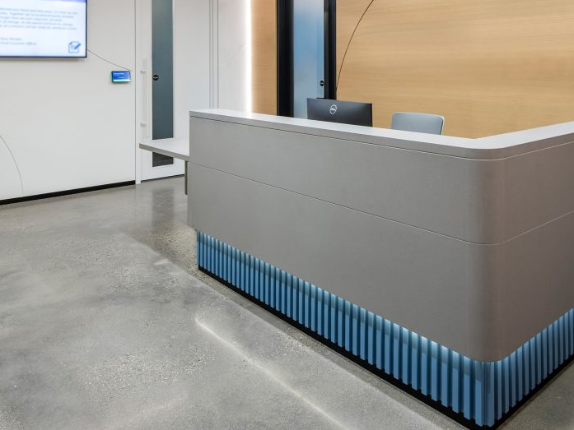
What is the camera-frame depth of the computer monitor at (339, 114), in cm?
333.4
